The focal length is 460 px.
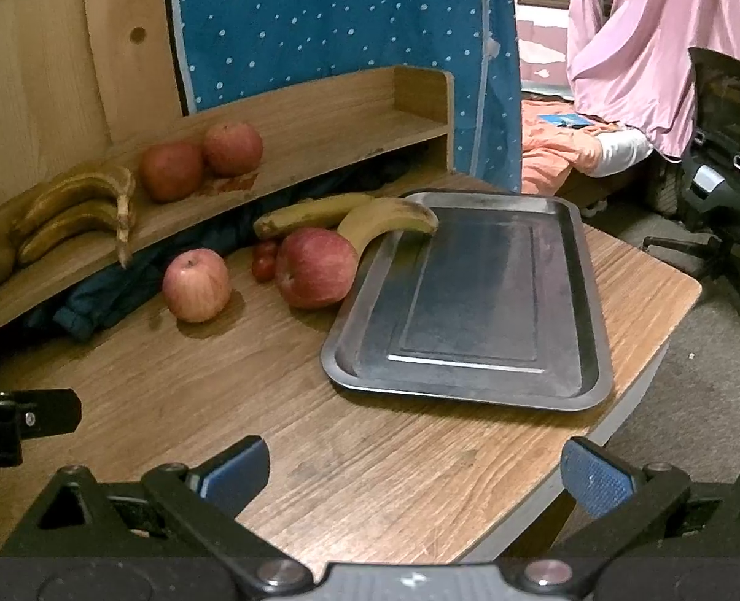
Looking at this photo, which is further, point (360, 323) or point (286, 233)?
point (286, 233)

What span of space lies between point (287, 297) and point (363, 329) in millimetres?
67

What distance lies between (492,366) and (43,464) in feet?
1.16

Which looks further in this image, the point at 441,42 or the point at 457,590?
the point at 441,42

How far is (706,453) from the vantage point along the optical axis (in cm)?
92.9

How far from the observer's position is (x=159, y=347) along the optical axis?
1.192ft

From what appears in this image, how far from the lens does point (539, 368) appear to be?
0.30 meters

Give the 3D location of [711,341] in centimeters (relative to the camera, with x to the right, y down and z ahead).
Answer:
(116.6, 12.4, 123.6)

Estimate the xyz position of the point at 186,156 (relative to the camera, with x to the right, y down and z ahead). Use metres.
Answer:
(-0.187, -0.146, 0.418)

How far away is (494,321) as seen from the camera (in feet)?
1.15

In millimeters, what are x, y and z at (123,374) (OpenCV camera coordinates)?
(-209, 58, 340)

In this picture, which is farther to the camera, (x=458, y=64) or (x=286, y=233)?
(x=458, y=64)

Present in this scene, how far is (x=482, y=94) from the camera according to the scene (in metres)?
0.63

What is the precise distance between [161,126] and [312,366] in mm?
335

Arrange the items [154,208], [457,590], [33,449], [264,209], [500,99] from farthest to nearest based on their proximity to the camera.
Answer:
[500,99], [264,209], [154,208], [33,449], [457,590]

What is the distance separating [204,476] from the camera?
0.298 ft

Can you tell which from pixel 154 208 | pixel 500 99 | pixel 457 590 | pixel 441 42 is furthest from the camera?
pixel 500 99

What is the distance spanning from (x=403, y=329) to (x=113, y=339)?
0.881 feet

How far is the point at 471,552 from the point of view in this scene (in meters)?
0.21

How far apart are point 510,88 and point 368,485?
2.045ft

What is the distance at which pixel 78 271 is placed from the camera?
35.6cm

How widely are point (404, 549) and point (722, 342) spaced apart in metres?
1.56

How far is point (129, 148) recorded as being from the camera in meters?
0.42
